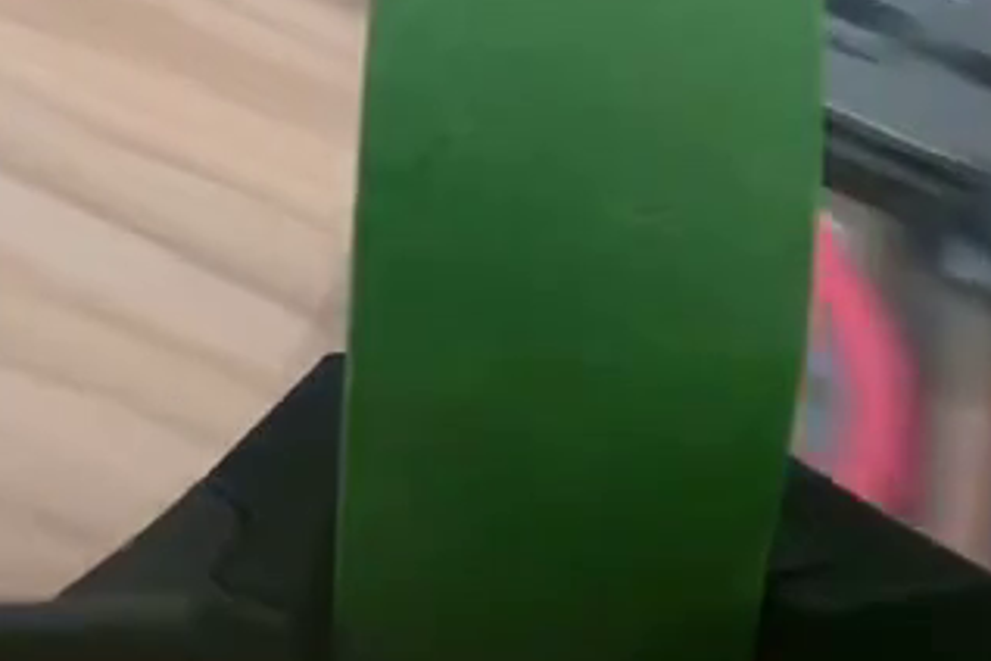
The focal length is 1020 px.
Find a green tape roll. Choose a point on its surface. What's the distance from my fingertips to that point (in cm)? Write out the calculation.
Where the fingertips would meet: pixel (474, 395), depth ≈ 10.9 cm
Green tape roll: pixel (593, 32), depth ≈ 6.2 cm
Ahead = object depth - fingertip depth = 6.2 - 10.9 = -4.7 cm
Right of the fingertips ≈ 0.3 cm
Down from the fingertips ≈ -3.0 cm
Total distance = sqrt(ahead^2 + right^2 + down^2) = sqrt((-4.7)^2 + 0.3^2 + (-3.0)^2) = 5.6 cm
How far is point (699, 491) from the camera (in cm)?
6.1
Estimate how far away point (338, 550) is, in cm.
6.5
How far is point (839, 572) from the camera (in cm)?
6.1
